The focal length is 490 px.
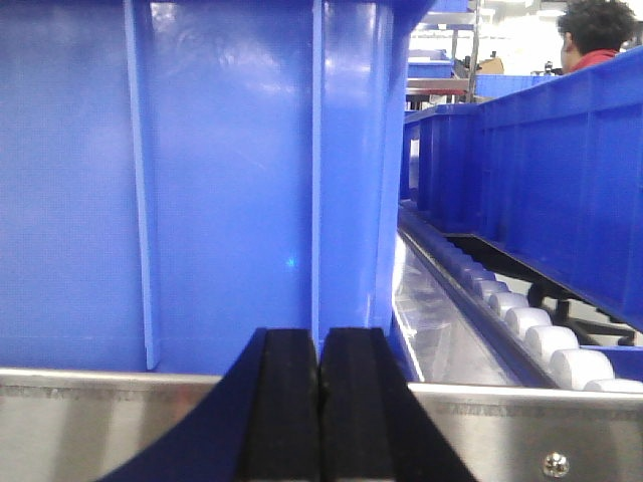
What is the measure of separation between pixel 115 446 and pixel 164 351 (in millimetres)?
39

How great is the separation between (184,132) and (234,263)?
52 mm

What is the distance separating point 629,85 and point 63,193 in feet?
0.996

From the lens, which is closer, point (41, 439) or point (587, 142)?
point (41, 439)

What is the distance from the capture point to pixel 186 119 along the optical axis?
6.98 inches

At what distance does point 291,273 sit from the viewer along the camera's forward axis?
19.1 cm

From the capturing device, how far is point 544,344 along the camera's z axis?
0.860 feet

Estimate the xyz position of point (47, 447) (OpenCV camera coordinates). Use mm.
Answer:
(-106, 92, 201)

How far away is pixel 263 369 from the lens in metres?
0.091

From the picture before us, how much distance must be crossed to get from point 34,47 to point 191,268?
3.72 inches

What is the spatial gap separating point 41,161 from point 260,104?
82mm

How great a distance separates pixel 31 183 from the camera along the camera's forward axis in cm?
18.3

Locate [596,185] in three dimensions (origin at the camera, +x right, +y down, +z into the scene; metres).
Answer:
(0.188, -0.022, 0.328)

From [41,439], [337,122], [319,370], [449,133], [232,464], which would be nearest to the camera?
[232,464]

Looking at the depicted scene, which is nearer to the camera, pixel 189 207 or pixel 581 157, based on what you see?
pixel 189 207

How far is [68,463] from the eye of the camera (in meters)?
0.194

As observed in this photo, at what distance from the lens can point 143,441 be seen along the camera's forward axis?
16.9 cm

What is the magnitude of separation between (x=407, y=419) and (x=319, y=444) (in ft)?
0.047

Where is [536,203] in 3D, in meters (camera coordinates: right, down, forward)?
(0.193, -0.014, 0.427)

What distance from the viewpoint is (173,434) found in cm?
7.3

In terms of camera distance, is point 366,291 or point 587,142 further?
point 587,142

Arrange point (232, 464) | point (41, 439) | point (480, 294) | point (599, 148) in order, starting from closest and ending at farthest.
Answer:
1. point (232, 464)
2. point (41, 439)
3. point (599, 148)
4. point (480, 294)

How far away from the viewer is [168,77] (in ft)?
0.571
